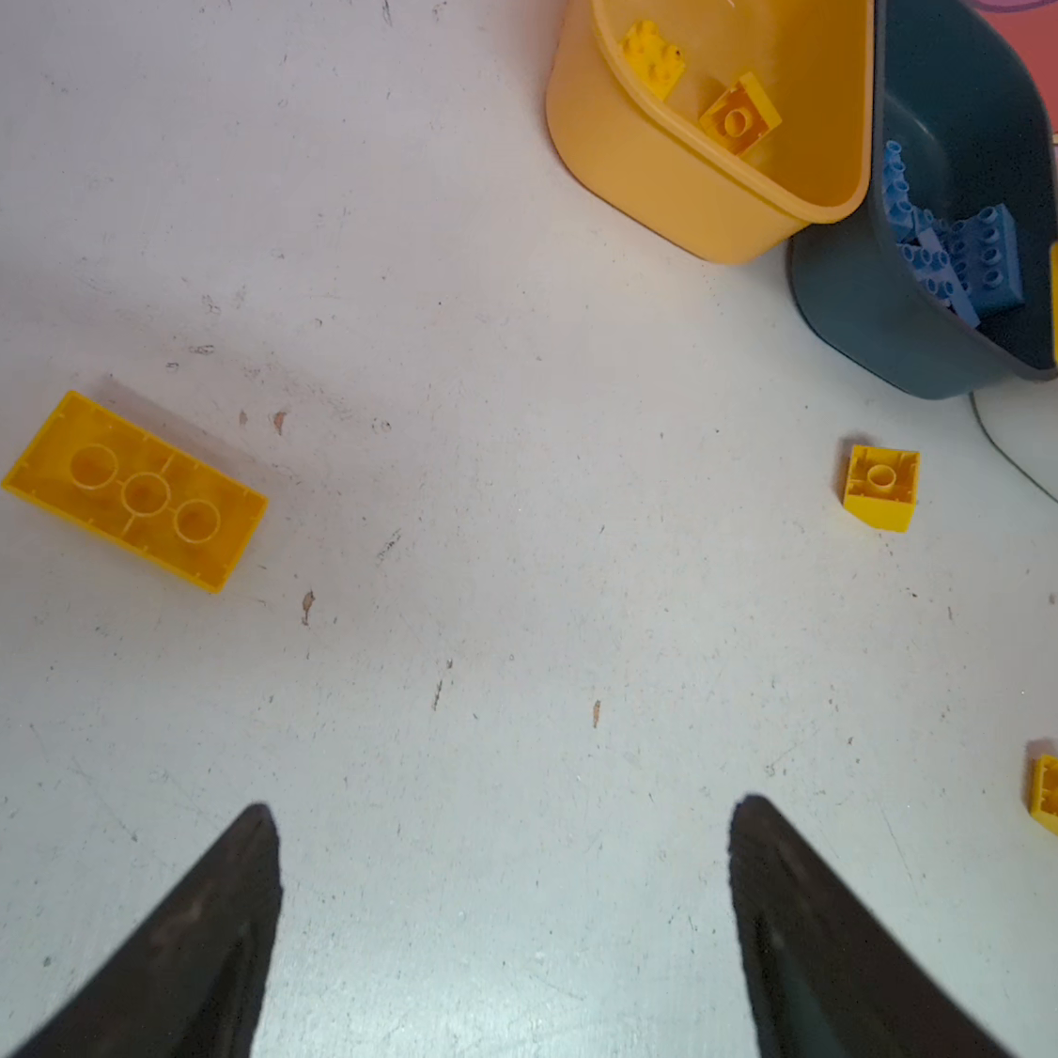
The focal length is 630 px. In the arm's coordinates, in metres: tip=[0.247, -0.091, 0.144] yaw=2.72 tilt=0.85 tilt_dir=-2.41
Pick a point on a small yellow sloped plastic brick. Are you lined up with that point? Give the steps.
Small yellow sloped plastic brick: at (93, 468)
Spot straight below the gripper: (317, 761)
Gap right in the picture ≈ -0.074 m
Gap up in the picture ≈ 0.081 m
Picture right, in the arm's axes = (cos(yaw), sin(yaw)) = (cos(2.72), sin(2.72)) = (-0.912, 0.409)
Picture up, in the arm's axes = (-sin(yaw), cos(yaw)) = (-0.409, -0.912)
Move = gap right · picture right + gap up · picture up = -0.074 · (-0.912, 0.409) + 0.081 · (-0.409, -0.912) = (0.034, -0.104) m
Goal = tip + move = (0.247, -0.091) + (0.034, -0.104) = (0.281, -0.195) m
Length of the move = √(0.034² + (-0.104)²) = 0.109 m
Lined up (within 0.02 m)? 0.109 ≥ 0.02, so no
